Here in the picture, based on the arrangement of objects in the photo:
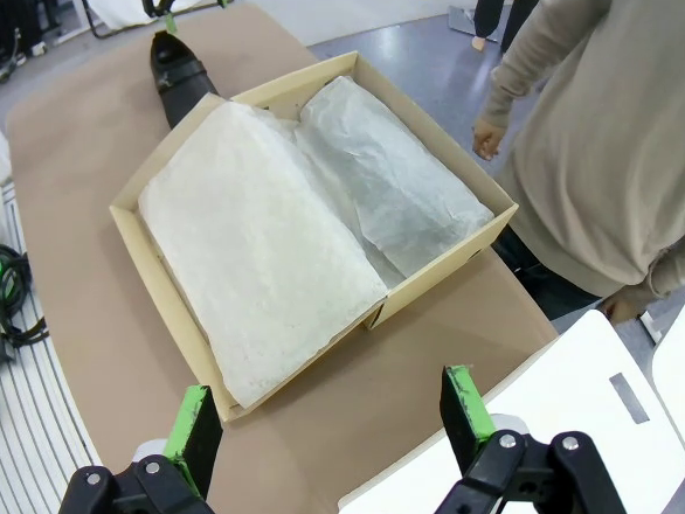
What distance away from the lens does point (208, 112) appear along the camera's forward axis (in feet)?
1.675

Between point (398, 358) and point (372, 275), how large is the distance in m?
0.143

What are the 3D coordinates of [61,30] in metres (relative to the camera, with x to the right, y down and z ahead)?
(-1.876, -1.546, 2.112)

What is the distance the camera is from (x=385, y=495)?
1.072ft

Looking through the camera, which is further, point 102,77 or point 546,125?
point 102,77

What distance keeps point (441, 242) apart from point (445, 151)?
0.415 ft

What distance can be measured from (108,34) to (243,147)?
2443 mm

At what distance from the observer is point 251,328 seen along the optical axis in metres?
0.460

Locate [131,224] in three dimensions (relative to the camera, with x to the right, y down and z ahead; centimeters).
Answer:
(-28.9, -4.6, 53.2)

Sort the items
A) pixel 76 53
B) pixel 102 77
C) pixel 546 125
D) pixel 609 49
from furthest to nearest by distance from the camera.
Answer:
1. pixel 76 53
2. pixel 102 77
3. pixel 546 125
4. pixel 609 49

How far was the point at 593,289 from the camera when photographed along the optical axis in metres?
0.680

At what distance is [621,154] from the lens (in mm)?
467

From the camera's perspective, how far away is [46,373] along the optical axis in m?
0.569

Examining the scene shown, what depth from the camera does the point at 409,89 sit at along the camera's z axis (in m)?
2.090

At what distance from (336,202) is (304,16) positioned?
2266 millimetres

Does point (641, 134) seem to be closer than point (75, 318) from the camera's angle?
Yes

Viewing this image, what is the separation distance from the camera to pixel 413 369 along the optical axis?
1.636ft
